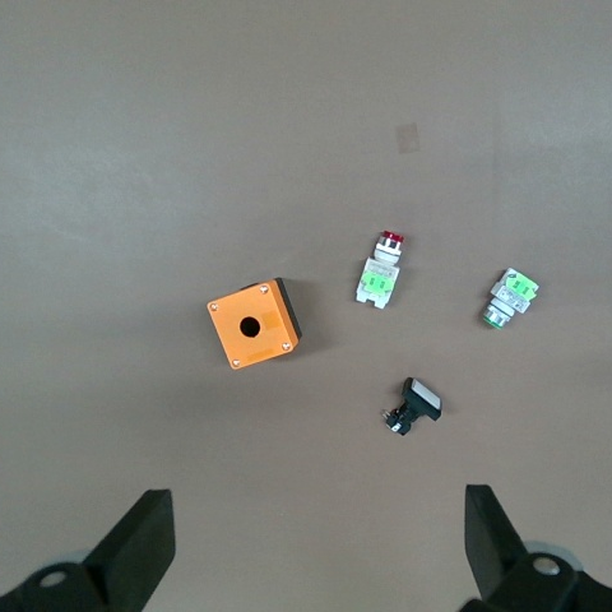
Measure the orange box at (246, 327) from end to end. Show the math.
Actual size ≈ 8.1 cm
Endpoints: (220, 337), (292, 310)
Size in the image = √((292 − 220)² + (337 − 310)²) = 77 px
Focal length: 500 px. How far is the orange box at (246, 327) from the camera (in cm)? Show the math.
Distance from the camera = focal length × actual size ÷ size in the image = 500 × 8.1 ÷ 77 = 52.6 cm
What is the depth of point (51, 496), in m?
0.64
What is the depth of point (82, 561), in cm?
11.3
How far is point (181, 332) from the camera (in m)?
0.59
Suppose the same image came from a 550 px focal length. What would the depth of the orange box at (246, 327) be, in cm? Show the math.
Distance from the camera = focal length × actual size ÷ size in the image = 550 × 8.1 ÷ 77 = 57.9 cm
